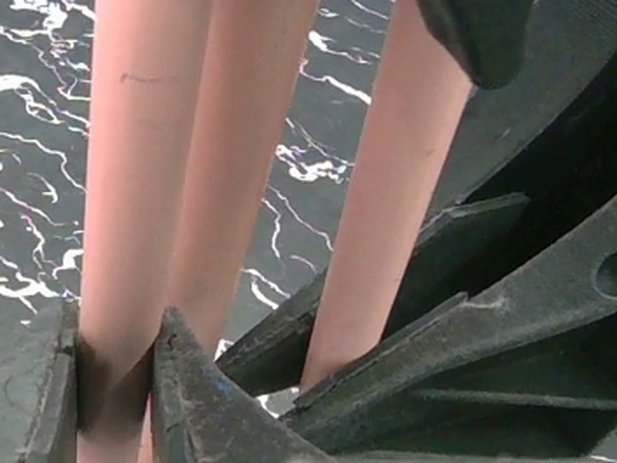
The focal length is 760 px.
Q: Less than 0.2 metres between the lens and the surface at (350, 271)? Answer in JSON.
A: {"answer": true}
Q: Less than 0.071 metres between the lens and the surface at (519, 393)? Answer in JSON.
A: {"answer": false}
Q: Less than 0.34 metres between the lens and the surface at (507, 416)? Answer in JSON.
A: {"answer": true}
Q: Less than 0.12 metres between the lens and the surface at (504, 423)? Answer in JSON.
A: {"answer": false}
